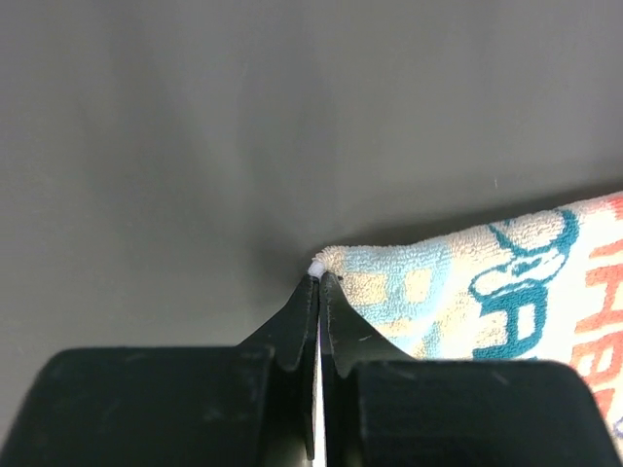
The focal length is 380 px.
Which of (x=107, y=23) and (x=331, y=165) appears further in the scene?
(x=331, y=165)

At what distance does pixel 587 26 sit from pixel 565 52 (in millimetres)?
12

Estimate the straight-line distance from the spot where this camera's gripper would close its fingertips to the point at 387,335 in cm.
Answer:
3.6

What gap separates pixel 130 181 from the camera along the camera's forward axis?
120 mm

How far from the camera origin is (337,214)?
144 mm

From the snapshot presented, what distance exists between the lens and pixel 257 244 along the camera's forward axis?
5.48 inches

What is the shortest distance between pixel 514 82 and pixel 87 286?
17.3 centimetres

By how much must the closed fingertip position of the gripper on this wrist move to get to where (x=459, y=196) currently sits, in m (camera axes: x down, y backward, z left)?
(-0.035, -0.007, -0.058)

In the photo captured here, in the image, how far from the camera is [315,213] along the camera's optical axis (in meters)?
0.14

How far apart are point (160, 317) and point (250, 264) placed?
38 mm

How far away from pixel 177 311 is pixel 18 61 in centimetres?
8.9

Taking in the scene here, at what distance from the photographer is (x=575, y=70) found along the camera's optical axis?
15.0 centimetres

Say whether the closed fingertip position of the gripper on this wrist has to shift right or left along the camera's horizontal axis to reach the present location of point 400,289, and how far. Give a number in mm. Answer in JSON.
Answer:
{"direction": "right", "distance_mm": 32}

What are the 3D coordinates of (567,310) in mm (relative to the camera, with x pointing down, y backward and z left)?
(36, -177, -118)

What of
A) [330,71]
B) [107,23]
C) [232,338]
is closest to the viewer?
[107,23]

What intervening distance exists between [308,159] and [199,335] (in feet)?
0.26

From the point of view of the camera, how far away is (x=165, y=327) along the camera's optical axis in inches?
5.53

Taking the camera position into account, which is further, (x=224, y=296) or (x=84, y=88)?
(x=224, y=296)

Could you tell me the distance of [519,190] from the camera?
16.3 centimetres

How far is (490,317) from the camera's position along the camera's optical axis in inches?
6.51

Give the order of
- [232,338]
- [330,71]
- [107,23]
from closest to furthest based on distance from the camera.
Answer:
[107,23] → [330,71] → [232,338]

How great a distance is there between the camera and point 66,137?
4.37 inches

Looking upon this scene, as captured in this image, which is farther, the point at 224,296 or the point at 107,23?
the point at 224,296

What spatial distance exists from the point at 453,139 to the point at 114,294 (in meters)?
0.14

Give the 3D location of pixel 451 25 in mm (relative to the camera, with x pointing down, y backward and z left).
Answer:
(-72, -131, -47)

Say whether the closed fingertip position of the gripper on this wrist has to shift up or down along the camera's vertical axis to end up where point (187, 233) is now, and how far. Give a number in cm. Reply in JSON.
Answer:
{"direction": "up", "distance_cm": 1.9}

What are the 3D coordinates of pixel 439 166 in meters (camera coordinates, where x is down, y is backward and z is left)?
(-0.026, -0.148, -0.048)
